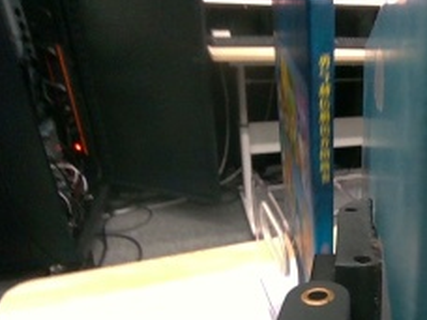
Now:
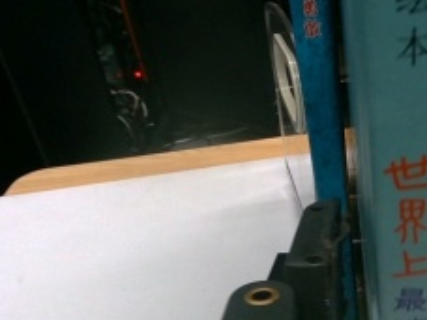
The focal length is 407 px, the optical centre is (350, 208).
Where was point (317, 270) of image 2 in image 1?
on the gripper
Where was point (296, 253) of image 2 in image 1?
on the gripper
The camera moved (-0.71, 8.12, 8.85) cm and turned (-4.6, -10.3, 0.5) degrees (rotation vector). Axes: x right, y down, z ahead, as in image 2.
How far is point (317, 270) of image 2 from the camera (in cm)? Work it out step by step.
Match in image 1: it moves with the camera, so can't triangulate
Estimated depth ≈ 7.6 cm
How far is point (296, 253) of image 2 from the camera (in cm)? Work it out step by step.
Match in image 1: it moves with the camera, so can't triangulate
Estimated depth ≈ 8.0 cm
